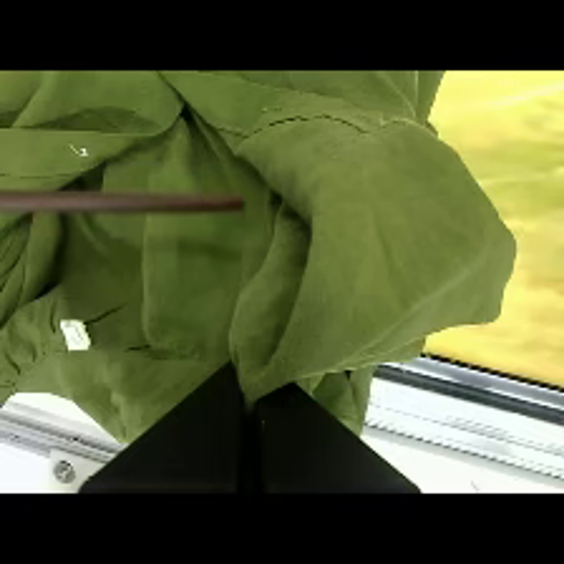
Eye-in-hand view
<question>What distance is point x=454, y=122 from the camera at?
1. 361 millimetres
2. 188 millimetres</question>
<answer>1</answer>
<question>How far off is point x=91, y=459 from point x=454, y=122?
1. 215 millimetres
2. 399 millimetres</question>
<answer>2</answer>
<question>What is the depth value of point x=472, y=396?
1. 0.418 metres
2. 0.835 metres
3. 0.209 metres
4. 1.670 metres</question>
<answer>1</answer>
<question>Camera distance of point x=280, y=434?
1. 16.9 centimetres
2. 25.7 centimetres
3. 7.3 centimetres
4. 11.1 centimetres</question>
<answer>4</answer>
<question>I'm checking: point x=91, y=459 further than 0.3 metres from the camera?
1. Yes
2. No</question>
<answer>1</answer>
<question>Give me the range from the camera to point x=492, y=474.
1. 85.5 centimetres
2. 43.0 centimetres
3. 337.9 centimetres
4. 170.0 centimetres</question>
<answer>2</answer>
